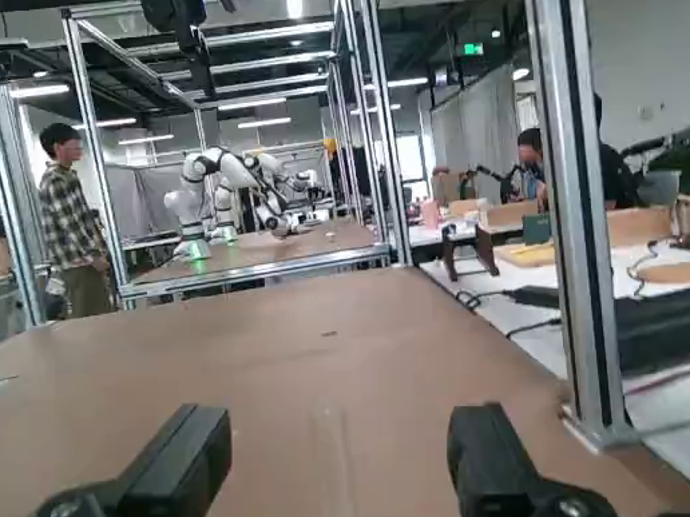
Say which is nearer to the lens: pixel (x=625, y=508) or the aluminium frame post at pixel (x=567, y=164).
Pixel (x=625, y=508).
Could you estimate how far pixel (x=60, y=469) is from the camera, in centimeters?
63.9 centimeters.
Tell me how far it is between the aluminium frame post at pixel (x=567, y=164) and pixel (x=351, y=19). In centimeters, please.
226.6 centimeters.
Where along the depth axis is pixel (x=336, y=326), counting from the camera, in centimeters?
108.1 centimeters.
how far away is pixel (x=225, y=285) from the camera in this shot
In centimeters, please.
228.0 centimeters.
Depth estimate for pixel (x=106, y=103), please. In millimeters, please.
5722 millimeters.
